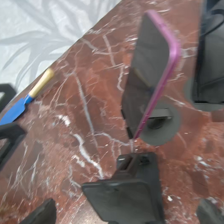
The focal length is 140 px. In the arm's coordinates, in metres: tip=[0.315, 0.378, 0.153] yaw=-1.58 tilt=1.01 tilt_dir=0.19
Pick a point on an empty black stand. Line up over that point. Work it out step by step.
Empty black stand: at (131, 197)
Where the gripper would land: (143, 206)
Gap right in the picture ~ -0.008 m
Gap up in the picture ~ 0.008 m
Picture right, in the arm's axes = (cos(yaw), sin(yaw)) = (cos(-1.58), sin(-1.58)) = (-0.009, -1.000)
Picture up, in the arm's axes = (-sin(yaw), cos(yaw)) = (1.000, -0.009)
Move = gap right * picture right + gap up * picture up = -0.008 * (-0.009, -1.000) + 0.008 * (1.000, -0.009) = (0.008, 0.008) m
Goal = tip + move = (0.315, 0.378) + (0.008, 0.008) = (0.323, 0.386) m
Length of the move = sqrt(0.008**2 + 0.008**2) = 0.011 m
Lined up to begin with (within 0.02 m)? 0.011 < 0.02, so yes
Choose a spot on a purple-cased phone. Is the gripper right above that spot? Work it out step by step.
Purple-cased phone: at (151, 68)
Where the gripper would land: (143, 206)
Gap right in the picture ~ 0.026 m
Gap up in the picture ~ 0.115 m
Picture right, in the arm's axes = (cos(yaw), sin(yaw)) = (cos(-1.58), sin(-1.58)) = (-0.009, -1.000)
Picture up, in the arm's axes = (-sin(yaw), cos(yaw)) = (1.000, -0.009)
Move = gap right * picture right + gap up * picture up = 0.026 * (-0.009, -1.000) + 0.115 * (1.000, -0.009) = (0.115, -0.027) m
Goal = tip + move = (0.315, 0.378) + (0.115, -0.027) = (0.430, 0.351) m
Length of the move = sqrt(0.115**2 + (-0.027)**2) = 0.118 m
Lined up (within 0.02 m)? 0.118 >= 0.02, so no
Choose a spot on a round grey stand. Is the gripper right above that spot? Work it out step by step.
Round grey stand: at (162, 129)
Where the gripper would land: (143, 206)
Gap right in the picture ~ 0.025 m
Gap up in the picture ~ 0.117 m
Picture right, in the arm's axes = (cos(yaw), sin(yaw)) = (cos(-1.58), sin(-1.58)) = (-0.009, -1.000)
Picture up, in the arm's axes = (-sin(yaw), cos(yaw)) = (1.000, -0.009)
Move = gap right * picture right + gap up * picture up = 0.025 * (-0.009, -1.000) + 0.117 * (1.000, -0.009) = (0.117, -0.026) m
Goal = tip + move = (0.315, 0.378) + (0.117, -0.026) = (0.432, 0.352) m
Length of the move = sqrt(0.117**2 + (-0.026)**2) = 0.120 m
Lined up (within 0.02 m)? 0.120 >= 0.02, so no
